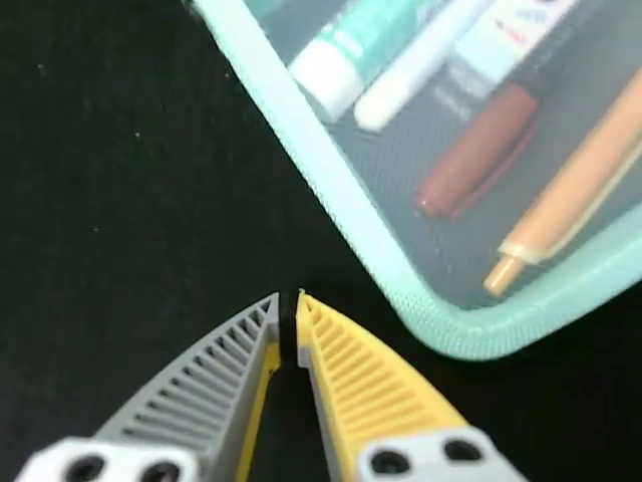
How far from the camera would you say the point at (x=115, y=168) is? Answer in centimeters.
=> Estimated at 14.5 cm.
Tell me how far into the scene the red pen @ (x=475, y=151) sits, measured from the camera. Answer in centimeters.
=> Close to 13.6 cm.
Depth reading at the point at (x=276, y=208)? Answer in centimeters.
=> 14.0 cm or so.
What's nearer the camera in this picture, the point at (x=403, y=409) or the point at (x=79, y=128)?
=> Looks like the point at (x=403, y=409).
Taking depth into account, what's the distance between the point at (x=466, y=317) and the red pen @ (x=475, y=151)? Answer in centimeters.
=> approx 4.9 cm
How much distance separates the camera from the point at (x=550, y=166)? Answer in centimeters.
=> 13.4 cm or so.
